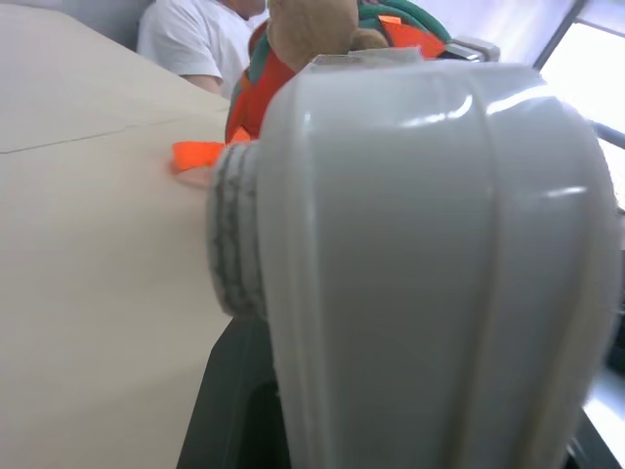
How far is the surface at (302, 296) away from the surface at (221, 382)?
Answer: Somewhere around 2.3 centimeters.
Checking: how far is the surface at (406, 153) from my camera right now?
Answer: I'd estimate 5.3 centimeters.
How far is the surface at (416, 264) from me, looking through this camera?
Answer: About 5.1 centimeters.
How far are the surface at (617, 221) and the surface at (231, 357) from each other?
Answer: Straight line: 5.9 centimeters.
